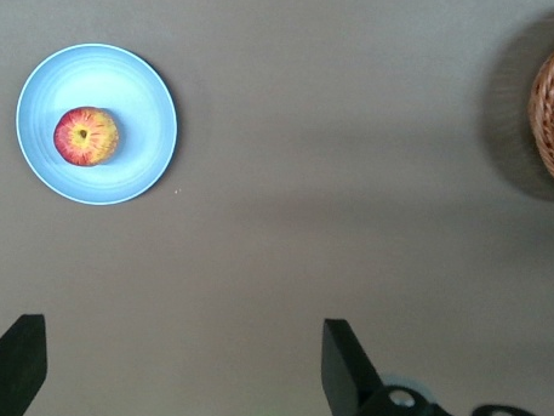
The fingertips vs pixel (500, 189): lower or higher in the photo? In the photo, the fingertips appear lower than pixel (500, 189).
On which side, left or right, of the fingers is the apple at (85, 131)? Left!
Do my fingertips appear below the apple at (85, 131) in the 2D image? Yes.
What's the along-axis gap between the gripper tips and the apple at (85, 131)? About 0.380 m along the axis.
